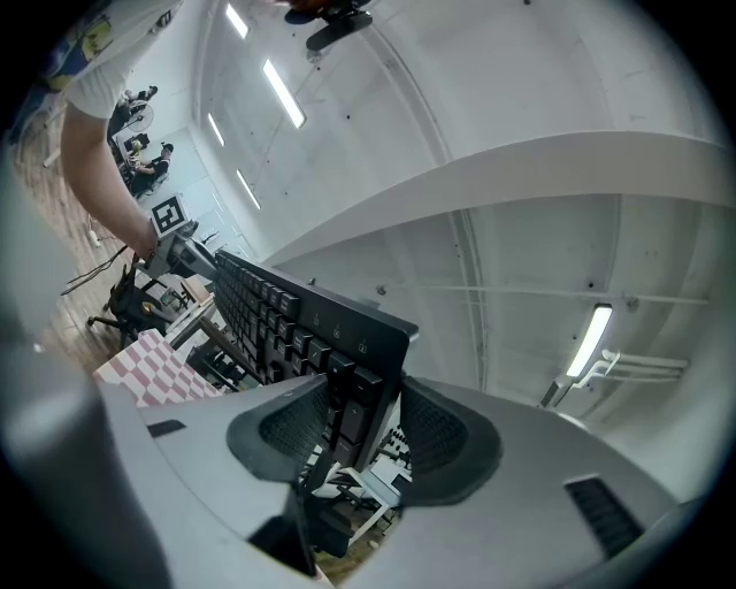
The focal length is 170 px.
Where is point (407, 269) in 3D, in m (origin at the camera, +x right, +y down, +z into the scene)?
(0.809, -0.446, 3.313)

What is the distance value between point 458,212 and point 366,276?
2810 mm

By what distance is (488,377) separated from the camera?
11.375 feet

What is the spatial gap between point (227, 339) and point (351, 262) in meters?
3.616

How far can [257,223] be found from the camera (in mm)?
5245

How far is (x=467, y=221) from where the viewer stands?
181.0cm

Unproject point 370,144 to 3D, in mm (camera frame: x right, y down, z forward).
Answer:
(72, -2176, 2102)

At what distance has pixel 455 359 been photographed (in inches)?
158.25

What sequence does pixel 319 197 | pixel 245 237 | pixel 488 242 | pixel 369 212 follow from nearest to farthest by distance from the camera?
1. pixel 369 212
2. pixel 488 242
3. pixel 319 197
4. pixel 245 237

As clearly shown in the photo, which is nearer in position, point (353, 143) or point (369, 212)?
point (369, 212)

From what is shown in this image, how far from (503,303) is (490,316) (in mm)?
370

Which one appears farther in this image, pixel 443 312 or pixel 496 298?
pixel 443 312

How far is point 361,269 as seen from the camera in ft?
14.092

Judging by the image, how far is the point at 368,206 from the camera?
1066 mm

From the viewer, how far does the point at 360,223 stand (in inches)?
47.81

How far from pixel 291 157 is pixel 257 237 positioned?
11.501 ft

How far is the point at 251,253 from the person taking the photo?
5.093m

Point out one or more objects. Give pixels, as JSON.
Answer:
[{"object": "keyboard", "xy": [289, 328]}]
